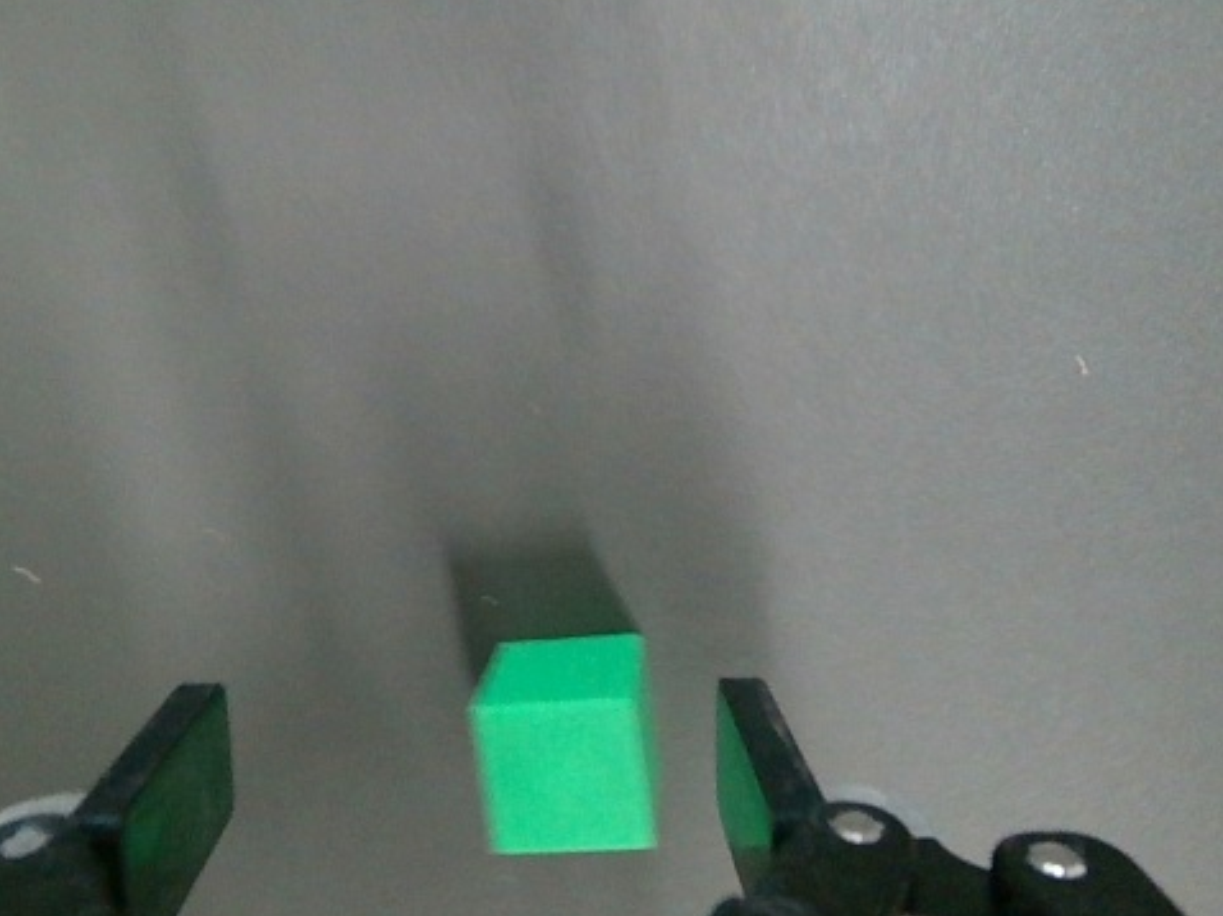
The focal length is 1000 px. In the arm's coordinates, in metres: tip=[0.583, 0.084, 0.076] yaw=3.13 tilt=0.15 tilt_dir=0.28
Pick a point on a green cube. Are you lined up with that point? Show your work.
Green cube: at (569, 740)
Where the gripper would land: (541, 599)
Offset right in the image ≈ 0.010 m
Offset up in the image ≈ -0.019 m
Image right, in the arm's axes = (cos(yaw), sin(yaw)) = (cos(3.13), sin(3.13)) = (-1.000, 0.012)
Image up, in the arm's axes = (-sin(yaw), cos(yaw)) = (-0.012, -1.000)
Move = offset right * image right + offset up * image up = 0.010 * (-1.000, 0.012) + (-0.019) * (-0.012, -1.000) = (-0.010, 0.019) m
Goal = tip + move = (0.583, 0.084) + (-0.010, 0.019) = (0.573, 0.103) m
Distance to move = sqrt((-0.010)^2 + 0.019^2) = 0.021 m
Lined up (within 0.02 m)? 0.021 >= 0.02, so no
